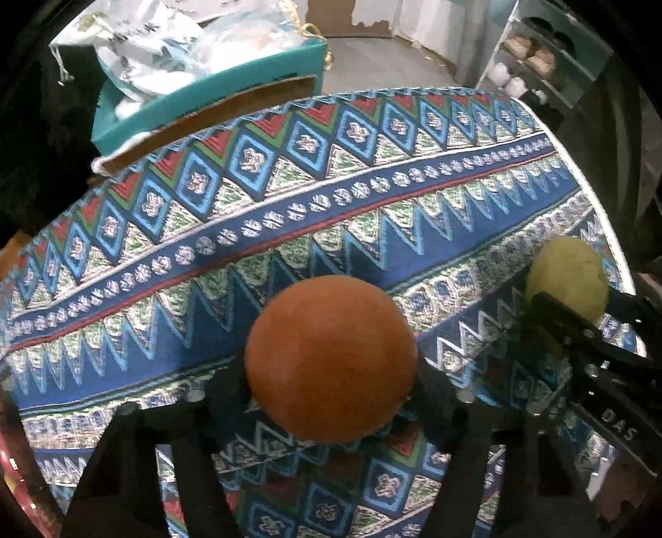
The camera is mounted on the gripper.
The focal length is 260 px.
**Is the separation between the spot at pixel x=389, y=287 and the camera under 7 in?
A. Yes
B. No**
A.

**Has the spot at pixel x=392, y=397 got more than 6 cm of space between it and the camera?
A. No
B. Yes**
B.

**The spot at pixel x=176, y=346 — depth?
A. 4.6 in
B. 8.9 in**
A.

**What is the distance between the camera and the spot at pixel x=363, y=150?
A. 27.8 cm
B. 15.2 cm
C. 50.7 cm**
B.

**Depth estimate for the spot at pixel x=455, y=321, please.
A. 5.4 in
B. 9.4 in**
A.

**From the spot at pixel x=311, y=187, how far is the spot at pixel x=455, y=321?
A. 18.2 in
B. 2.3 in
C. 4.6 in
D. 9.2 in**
C.

